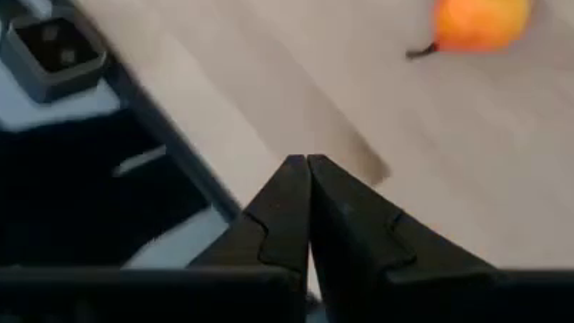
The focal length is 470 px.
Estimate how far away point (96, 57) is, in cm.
27.5
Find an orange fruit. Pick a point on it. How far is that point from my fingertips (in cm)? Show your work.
Where the fingertips would meet: at (305, 176), depth: about 10.9 cm
Orange fruit: at (480, 7), depth: about 15.5 cm
Forward = object depth - fingertip depth = 15.5 - 10.9 = 4.6 cm
Right of the fingertips: about 6.4 cm
Down from the fingertips: about -4.8 cm
Straight-line distance = sqrt(forward^2 + right^2 + down^2) = sqrt(4.6^2 + 6.4^2 + (-4.8)^2) = 9.2 cm
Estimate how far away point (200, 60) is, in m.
0.258
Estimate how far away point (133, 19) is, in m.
0.275
